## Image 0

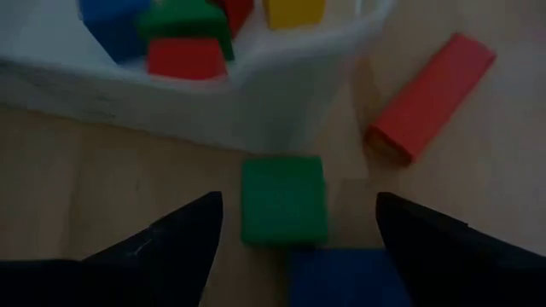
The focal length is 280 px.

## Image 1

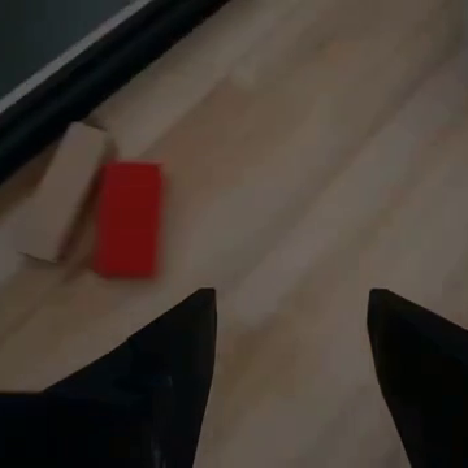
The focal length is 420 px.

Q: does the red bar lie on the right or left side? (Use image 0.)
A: Right
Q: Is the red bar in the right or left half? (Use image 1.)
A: Left
